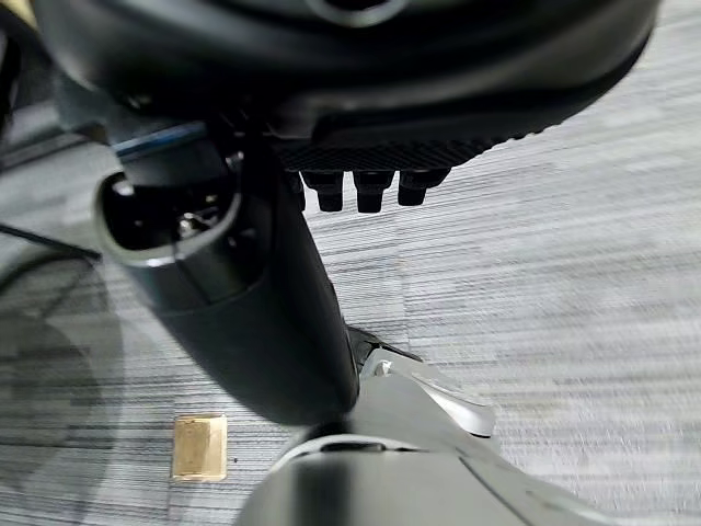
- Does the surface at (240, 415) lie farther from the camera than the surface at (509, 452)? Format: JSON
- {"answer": true}
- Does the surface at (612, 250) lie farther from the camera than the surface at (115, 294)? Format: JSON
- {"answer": false}
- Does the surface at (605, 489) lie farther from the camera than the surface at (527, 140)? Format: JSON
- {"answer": false}
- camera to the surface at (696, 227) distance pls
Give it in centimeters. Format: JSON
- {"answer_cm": 53.4}
